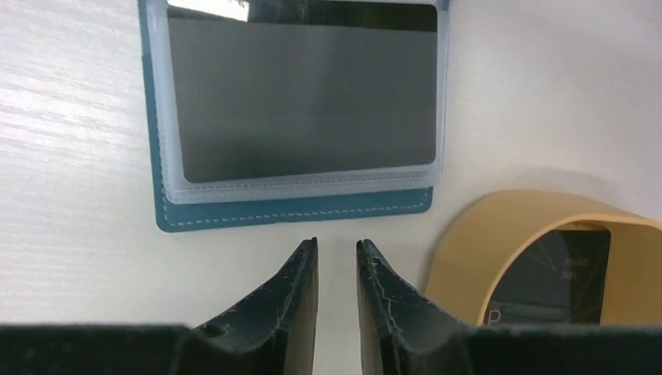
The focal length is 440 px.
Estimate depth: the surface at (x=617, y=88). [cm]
about 19.4 centimetres

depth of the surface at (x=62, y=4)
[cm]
about 12.8 centimetres

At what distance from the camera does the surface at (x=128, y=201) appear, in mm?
about 149 millimetres

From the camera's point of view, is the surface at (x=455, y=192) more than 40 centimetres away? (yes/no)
no

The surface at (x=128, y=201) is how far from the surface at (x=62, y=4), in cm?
about 6.2 centimetres

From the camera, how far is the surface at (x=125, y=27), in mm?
about 134 millimetres

